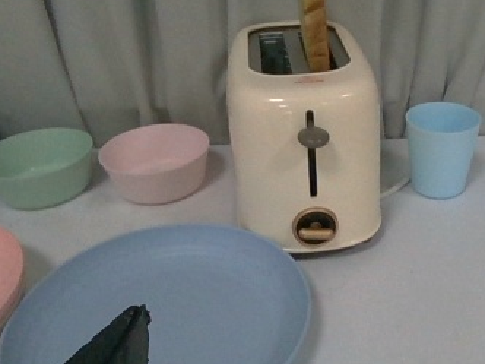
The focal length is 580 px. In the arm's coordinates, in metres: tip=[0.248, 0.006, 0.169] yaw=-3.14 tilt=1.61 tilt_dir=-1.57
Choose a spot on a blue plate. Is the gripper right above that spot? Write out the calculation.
Blue plate: pixel (162, 325)
Going straight down, the gripper lands: below the picture
Error right in the picture ~ -0.139 m
Error up in the picture ~ 0.276 m
Picture right, in the arm's axes = (cos(yaw), sin(yaw)) = (cos(-3.14), sin(-3.14)) = (-1.000, -0.002)
Picture up, in the arm's axes = (-sin(yaw), cos(yaw)) = (0.002, -1.000)
Move = error right * picture right + error up * picture up = -0.139 * (-1.000, -0.002) + 0.276 * (0.002, -1.000) = (0.140, -0.276) m
Target = tip + move = (0.248, 0.006) + (0.140, -0.276) = (0.388, -0.270) m
Length of the move = sqrt(0.140**2 + (-0.276)**2) = 0.309 m
Lined up (within 0.02 m)? 0.309 >= 0.02, so no
